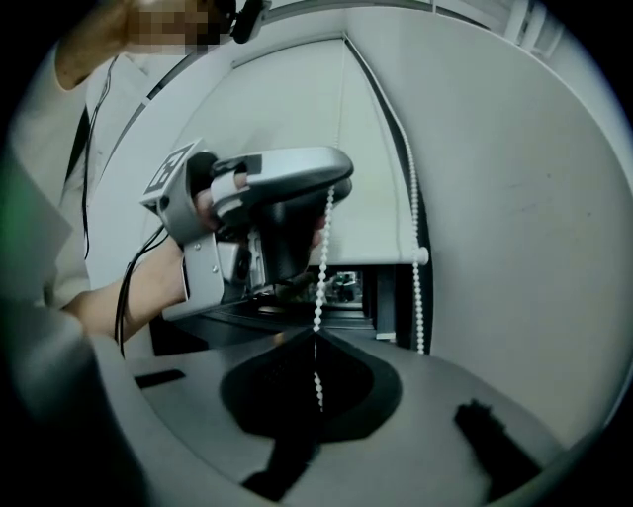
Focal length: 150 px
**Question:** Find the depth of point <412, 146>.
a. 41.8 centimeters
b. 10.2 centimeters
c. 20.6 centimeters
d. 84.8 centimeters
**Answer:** c

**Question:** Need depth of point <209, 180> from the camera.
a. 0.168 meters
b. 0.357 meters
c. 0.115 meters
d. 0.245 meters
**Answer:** c

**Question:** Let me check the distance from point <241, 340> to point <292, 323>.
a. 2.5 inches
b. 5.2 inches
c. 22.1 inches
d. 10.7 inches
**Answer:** b

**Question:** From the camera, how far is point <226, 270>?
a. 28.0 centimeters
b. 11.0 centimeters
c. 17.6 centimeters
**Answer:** b

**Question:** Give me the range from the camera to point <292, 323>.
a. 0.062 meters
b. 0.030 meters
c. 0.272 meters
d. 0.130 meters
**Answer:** c

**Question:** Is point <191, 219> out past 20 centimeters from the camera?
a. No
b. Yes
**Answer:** a

